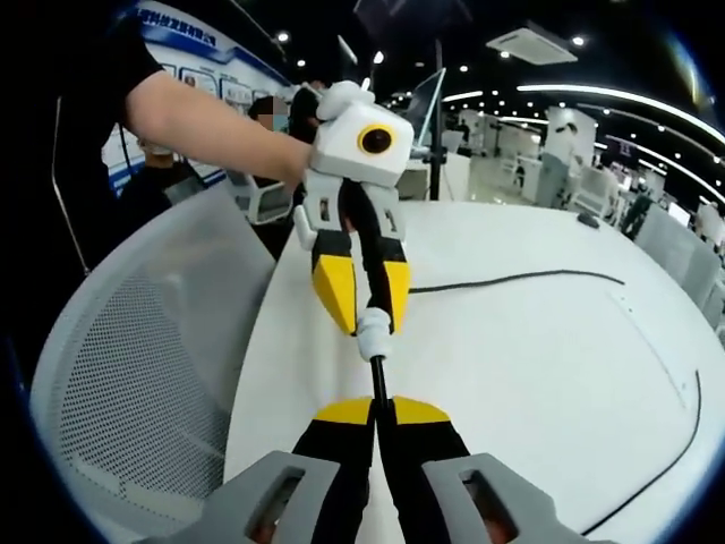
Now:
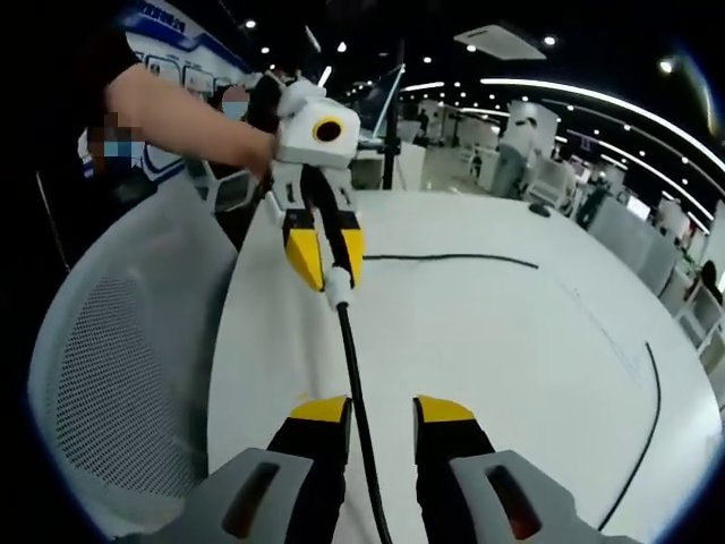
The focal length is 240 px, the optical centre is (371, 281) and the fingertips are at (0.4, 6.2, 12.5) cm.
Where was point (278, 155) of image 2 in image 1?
[313, 164]
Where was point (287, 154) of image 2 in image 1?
[324, 164]
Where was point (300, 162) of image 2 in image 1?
[340, 175]
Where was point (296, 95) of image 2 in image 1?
[338, 97]
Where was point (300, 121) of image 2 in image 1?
[343, 126]
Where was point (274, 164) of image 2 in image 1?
[308, 174]
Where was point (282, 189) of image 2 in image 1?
[316, 205]
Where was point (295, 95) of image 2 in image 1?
[337, 97]
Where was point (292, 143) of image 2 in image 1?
[332, 151]
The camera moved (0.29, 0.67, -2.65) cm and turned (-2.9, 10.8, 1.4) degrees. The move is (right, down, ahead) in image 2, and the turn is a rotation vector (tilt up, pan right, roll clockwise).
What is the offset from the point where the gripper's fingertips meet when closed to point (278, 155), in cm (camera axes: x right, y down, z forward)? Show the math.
Same point in image 1: (313, 164)
Lens distortion: too large to triangulate
Depth: about 18.7 cm
Right of the camera: about -8.6 cm
Down from the camera: about -11.5 cm
From the fingertips = (right, down, depth) - fingertips = (-8.6, -11.5, 18.7) - (0.4, 6.2, 12.5) = (-9.0, -17.7, 6.2) cm
Would the fingertips close on that exact spot? no
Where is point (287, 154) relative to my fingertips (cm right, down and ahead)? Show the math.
Same point in image 1: (324, 164)
Lens distortion: too large to triangulate
Depth: about 18.4 cm
Right of the camera: about -7.5 cm
Down from the camera: about -11.3 cm
From the fingertips = (right, down, depth) - fingertips = (-7.5, -11.3, 18.4) - (0.4, 6.2, 12.5) = (-7.9, -17.5, 5.9) cm
Would the fingertips close on that exact spot? no
